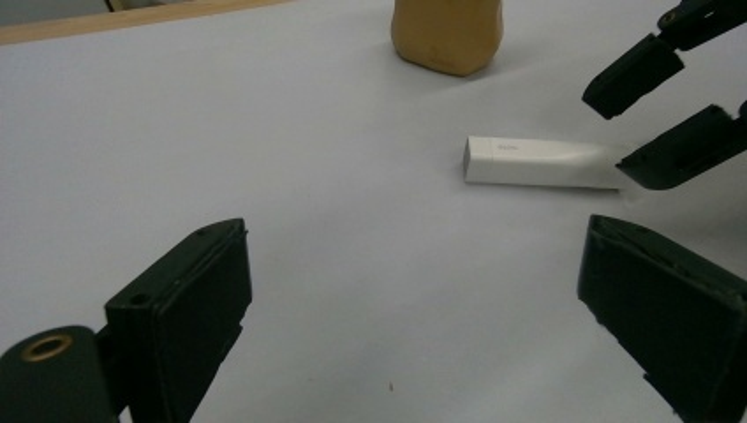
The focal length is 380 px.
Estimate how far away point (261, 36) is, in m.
0.323
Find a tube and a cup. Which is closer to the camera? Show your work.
Tube: pixel (536, 163), depth ≈ 20.2 cm
Cup: pixel (450, 32), depth ≈ 26.4 cm
Comparison: 20.2 < 26.4
Closer: tube
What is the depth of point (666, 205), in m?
0.210
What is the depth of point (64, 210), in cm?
19.6
